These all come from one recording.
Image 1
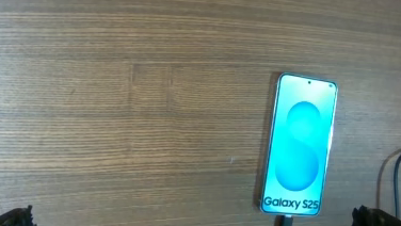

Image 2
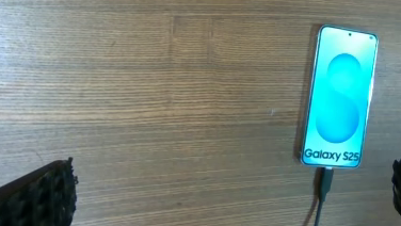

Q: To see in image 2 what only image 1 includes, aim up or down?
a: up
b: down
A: a: up
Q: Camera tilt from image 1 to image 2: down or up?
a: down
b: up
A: a: down
